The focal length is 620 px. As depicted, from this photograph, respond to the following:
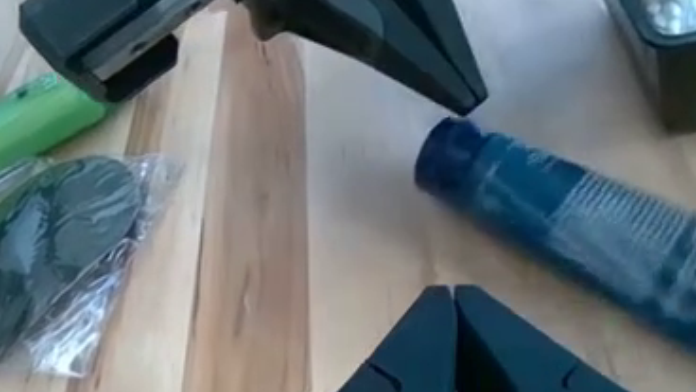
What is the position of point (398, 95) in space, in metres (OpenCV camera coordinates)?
(0.022, -0.043, 0.264)

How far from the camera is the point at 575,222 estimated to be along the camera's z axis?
17.4 centimetres

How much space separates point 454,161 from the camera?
0.637ft

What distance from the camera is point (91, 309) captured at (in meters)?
0.236

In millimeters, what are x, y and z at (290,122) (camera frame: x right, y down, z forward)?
(-24, -32, 274)

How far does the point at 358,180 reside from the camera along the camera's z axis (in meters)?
0.239

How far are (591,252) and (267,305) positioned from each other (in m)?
0.109

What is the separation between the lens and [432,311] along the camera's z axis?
0.091 metres

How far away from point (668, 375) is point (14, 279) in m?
0.234

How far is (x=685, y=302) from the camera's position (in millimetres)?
155

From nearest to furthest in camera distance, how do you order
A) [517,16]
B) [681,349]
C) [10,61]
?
[681,349]
[517,16]
[10,61]

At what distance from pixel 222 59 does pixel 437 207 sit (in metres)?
0.157

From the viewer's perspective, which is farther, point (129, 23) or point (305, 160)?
point (305, 160)

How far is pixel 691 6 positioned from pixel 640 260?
8.6 cm

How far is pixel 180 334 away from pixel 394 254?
0.079m

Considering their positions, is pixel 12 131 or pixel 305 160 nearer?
pixel 305 160

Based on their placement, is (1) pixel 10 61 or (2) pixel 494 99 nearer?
(2) pixel 494 99

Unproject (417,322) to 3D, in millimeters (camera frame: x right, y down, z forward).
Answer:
(10, 18, 87)

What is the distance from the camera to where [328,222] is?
23.0cm

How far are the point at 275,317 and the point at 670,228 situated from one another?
128 mm

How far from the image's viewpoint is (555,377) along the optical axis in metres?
0.068

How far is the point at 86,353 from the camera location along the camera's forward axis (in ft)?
0.739

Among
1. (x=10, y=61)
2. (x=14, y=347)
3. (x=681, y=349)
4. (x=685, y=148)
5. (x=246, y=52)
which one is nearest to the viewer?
(x=681, y=349)
